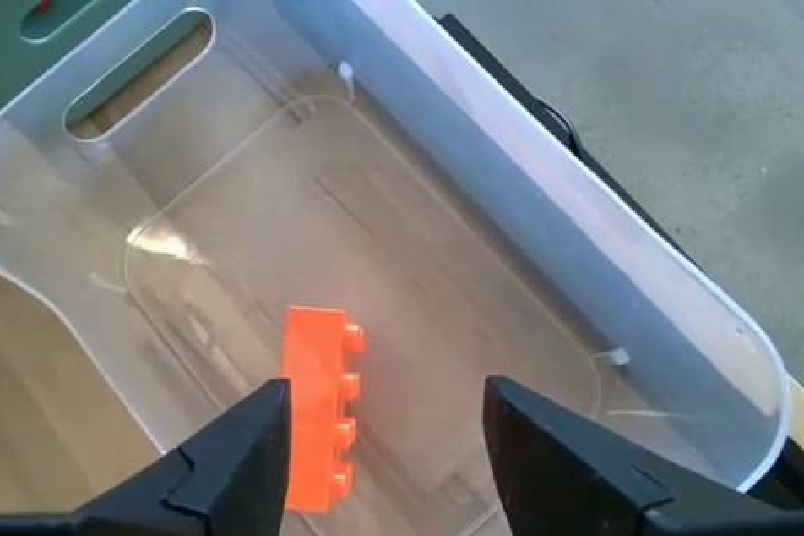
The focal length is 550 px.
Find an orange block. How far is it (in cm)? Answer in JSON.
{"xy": [325, 337], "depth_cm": 17.9}
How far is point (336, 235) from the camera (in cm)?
22.1
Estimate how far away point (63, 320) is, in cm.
22.9
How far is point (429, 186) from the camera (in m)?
0.220
